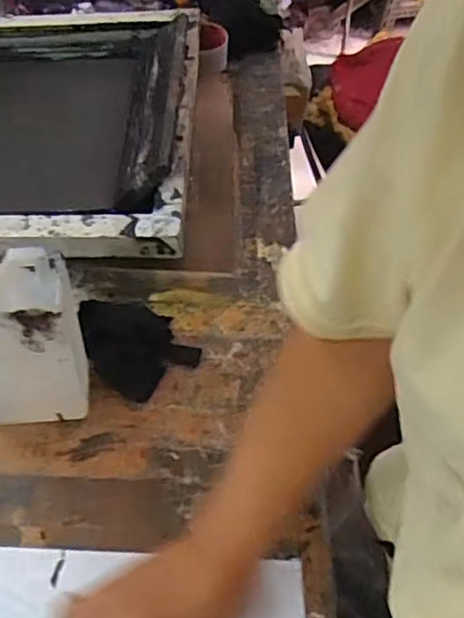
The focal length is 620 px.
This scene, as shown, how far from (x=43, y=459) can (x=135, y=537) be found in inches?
4.52

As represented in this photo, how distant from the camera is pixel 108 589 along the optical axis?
0.46m

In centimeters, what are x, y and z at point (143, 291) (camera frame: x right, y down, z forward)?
(-10.3, -2.2, 70.9)

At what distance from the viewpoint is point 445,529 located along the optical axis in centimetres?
33.2

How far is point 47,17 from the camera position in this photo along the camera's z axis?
2.997ft

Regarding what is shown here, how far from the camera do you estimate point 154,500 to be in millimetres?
580

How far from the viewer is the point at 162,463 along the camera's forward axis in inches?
23.66

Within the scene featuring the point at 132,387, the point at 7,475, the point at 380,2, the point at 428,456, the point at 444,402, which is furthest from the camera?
the point at 380,2

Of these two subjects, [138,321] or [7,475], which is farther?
[138,321]

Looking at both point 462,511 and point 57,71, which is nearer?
point 462,511

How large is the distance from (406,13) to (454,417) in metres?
2.52

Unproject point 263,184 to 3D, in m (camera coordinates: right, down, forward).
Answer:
(0.040, -0.170, 0.825)

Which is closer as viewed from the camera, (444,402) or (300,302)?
(444,402)

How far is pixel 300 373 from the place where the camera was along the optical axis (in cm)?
45.4

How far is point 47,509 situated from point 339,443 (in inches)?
11.13

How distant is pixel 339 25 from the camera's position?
8.305 ft

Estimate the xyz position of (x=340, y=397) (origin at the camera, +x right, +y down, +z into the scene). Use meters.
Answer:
(0.073, 0.059, 0.444)

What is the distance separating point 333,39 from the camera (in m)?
2.50

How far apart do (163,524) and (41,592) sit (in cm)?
11.3

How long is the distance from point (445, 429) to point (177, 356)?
0.39 m

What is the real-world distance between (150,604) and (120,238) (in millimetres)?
351

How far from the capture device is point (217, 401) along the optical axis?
64.1 centimetres

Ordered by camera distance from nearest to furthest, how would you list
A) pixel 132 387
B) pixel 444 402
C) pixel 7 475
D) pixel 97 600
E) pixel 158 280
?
pixel 444 402
pixel 97 600
pixel 7 475
pixel 132 387
pixel 158 280
